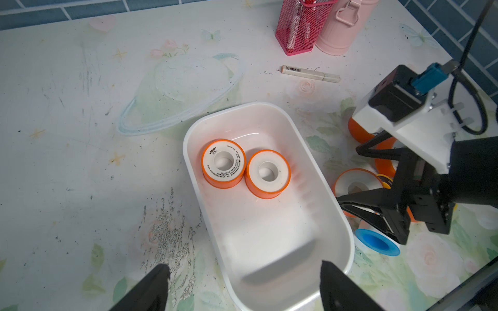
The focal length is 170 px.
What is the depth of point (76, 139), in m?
0.290
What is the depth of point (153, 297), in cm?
7.6
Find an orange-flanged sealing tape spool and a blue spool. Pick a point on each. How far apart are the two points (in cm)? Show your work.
Orange-flanged sealing tape spool: at (268, 167), depth ~ 28.6 cm
Blue spool: at (372, 239), depth ~ 25.7 cm
Difference in the image plane ~ 17.9 cm
Depth difference = 28.6 - 25.7 = 2.9 cm
Total distance = sqrt(difference in the image plane**2 + depth difference**2) = sqrt(17.9**2 + 2.9**2) = 18.1 cm
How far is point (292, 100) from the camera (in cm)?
35.7
